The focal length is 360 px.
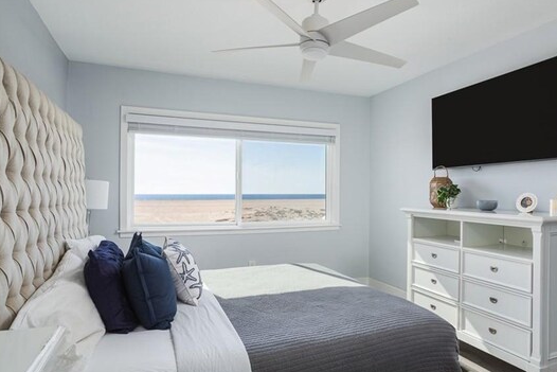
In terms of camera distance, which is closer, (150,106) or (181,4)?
(181,4)

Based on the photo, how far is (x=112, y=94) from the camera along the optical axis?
3.70 meters

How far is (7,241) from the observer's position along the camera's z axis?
139 cm

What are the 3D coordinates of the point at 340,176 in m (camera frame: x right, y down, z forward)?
(0.79, -0.12, 4.59)

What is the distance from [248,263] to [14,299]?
112 inches

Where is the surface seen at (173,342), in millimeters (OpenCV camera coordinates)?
(-463, 690, 1578)

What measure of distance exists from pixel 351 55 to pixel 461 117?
148cm

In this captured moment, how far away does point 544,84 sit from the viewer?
256 cm

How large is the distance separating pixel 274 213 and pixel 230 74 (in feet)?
5.48

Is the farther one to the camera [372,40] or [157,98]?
[157,98]

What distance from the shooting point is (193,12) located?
8.41 feet

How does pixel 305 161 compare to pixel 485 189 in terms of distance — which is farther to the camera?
pixel 305 161

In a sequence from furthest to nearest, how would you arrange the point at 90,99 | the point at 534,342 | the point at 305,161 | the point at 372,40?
the point at 305,161 > the point at 90,99 > the point at 372,40 > the point at 534,342

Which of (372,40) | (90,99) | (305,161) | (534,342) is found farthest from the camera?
(305,161)

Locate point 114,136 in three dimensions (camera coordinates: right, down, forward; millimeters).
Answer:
(-1652, -500, 3707)

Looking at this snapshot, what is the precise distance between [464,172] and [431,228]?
608mm

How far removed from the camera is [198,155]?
4112 millimetres

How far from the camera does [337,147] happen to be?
15.0 feet

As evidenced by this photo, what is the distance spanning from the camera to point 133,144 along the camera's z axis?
12.6 feet

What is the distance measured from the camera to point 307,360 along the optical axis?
156 centimetres

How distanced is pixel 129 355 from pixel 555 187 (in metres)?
2.92

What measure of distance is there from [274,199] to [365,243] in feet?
4.43

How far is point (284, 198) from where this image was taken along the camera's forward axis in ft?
14.7
